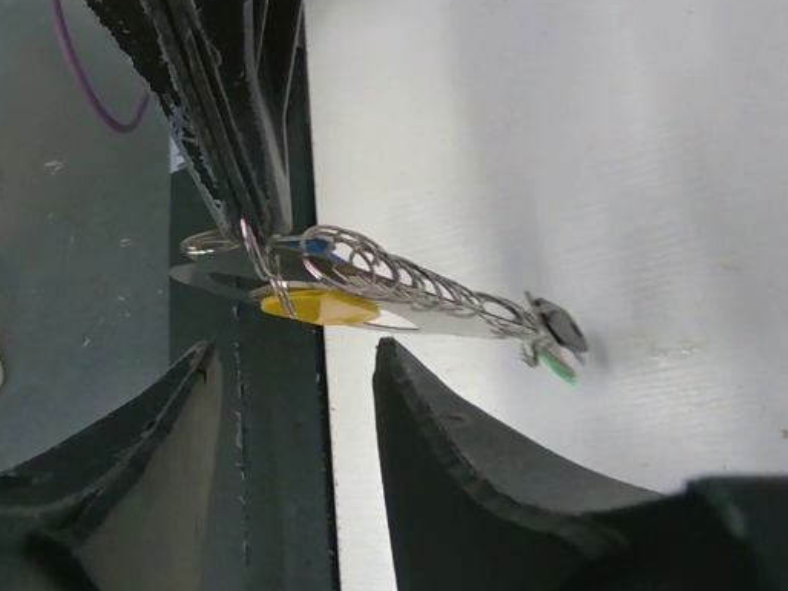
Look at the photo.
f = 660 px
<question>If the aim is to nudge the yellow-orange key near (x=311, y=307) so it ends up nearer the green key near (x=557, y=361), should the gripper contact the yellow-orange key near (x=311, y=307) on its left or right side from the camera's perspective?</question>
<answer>left</answer>
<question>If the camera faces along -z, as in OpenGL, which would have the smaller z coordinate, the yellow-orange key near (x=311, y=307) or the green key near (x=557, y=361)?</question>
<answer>the green key</answer>
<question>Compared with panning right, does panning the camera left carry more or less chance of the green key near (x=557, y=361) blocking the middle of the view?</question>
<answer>less</answer>
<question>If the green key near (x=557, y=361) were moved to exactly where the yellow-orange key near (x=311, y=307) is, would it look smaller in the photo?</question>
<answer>no</answer>
